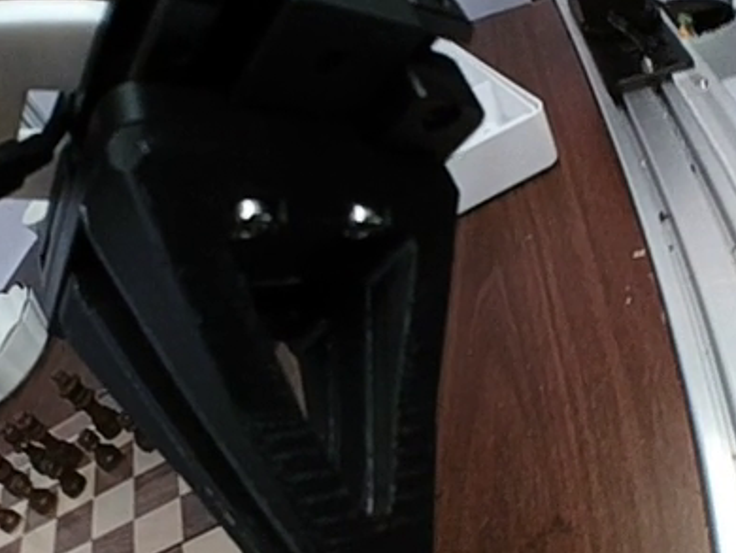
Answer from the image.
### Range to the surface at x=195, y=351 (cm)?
8.6

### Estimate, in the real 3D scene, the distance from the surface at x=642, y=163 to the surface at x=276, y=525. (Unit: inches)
13.6

